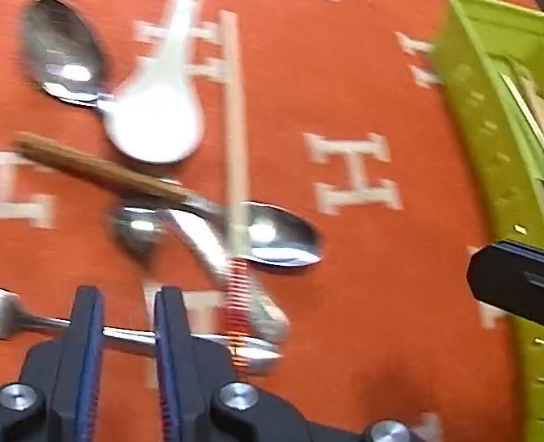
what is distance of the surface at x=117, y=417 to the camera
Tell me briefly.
Close to 18.3 centimeters.
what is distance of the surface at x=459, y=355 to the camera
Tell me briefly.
Close to 24.1 centimeters.
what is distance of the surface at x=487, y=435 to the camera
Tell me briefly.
Close to 23.0 centimeters.
